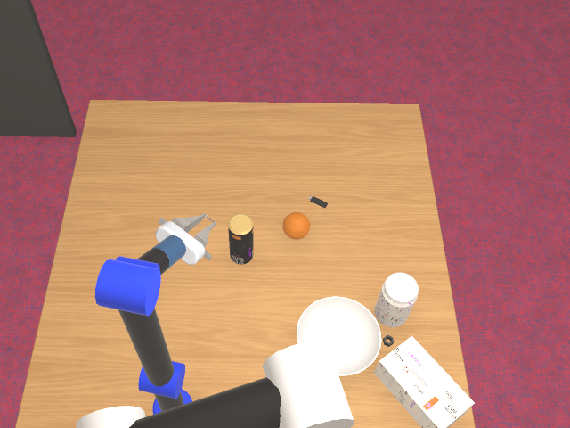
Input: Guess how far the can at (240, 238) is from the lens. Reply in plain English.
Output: It's 1.31m away.
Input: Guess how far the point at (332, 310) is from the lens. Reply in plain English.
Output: It's 1.34m away.
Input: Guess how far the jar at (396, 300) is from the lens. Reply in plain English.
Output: It's 1.24m away.
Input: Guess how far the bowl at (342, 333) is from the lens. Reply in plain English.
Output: It's 1.32m away.
